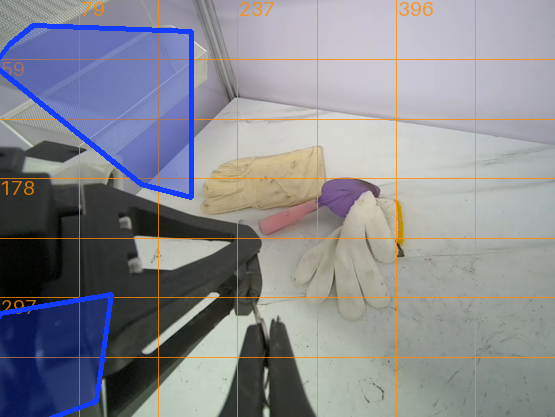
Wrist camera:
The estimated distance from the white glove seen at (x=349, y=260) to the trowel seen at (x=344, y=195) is 10.2 centimeters.
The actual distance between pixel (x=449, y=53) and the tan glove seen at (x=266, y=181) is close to 36.8 centimeters.
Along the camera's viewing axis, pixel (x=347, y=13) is 43.8 centimeters out.
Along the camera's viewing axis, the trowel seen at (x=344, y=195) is 38.6 centimeters out.
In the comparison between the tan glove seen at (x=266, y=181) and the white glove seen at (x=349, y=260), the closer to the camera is the white glove.
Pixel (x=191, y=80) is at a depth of 45.4 centimeters.
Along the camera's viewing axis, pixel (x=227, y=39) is 61.2 centimeters out.
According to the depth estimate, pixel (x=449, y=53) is 40.0 centimeters from the camera.
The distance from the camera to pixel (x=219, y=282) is 9.6 centimeters.
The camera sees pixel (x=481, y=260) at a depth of 32.0 centimeters.
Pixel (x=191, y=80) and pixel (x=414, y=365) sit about 54.7 centimeters from each other.
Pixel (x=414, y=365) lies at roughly 27.0 centimeters from the camera.
